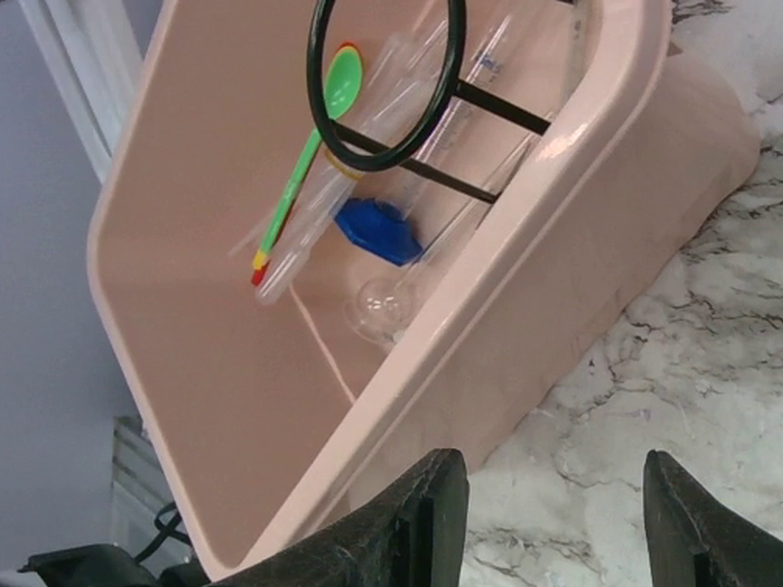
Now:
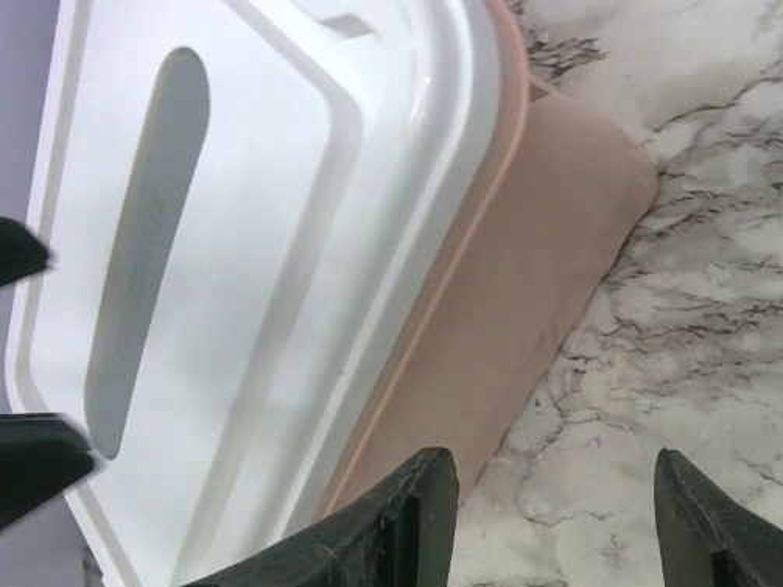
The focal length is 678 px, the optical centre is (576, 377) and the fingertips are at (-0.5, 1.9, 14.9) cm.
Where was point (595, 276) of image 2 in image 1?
[674, 244]
